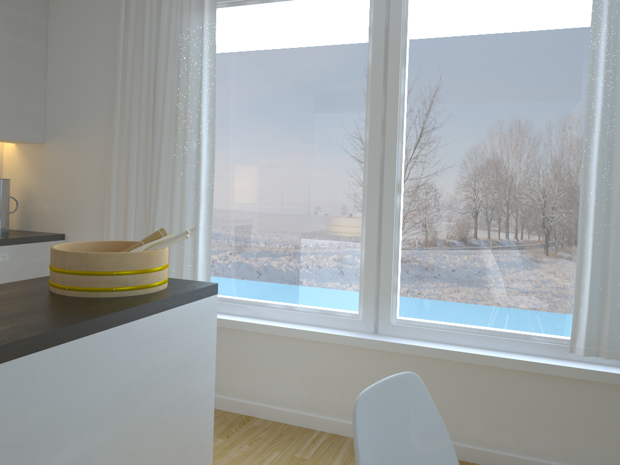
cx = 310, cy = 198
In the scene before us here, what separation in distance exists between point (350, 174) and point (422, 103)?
0.53m

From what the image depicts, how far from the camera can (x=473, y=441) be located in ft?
8.58

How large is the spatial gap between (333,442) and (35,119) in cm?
275

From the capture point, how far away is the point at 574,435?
2450 millimetres

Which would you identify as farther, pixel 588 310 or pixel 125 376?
pixel 588 310

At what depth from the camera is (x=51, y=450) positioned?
4.17 feet

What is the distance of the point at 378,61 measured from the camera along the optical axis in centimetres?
284

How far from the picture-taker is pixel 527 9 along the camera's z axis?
8.54ft

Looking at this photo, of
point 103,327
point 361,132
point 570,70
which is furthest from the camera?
point 361,132

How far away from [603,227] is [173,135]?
7.52ft

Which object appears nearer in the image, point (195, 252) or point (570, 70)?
point (570, 70)

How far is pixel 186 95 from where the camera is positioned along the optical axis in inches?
123

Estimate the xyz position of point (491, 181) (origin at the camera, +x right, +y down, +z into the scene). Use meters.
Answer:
(0.90, -0.09, 2.67)

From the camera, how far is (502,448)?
2564mm

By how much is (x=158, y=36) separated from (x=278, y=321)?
72.7 inches

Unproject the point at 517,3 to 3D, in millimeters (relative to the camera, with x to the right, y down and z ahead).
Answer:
(1013, -952, 2619)

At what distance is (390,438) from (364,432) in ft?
0.37

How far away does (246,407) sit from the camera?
3.06 m

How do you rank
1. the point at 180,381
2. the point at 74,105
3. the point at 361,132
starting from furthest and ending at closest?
the point at 74,105
the point at 361,132
the point at 180,381

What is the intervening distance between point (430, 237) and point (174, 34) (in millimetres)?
1877

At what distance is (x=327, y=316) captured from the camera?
2.95 meters

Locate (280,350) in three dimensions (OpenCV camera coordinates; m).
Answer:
(-0.16, 0.85, 2.99)

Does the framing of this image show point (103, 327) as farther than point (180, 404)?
No
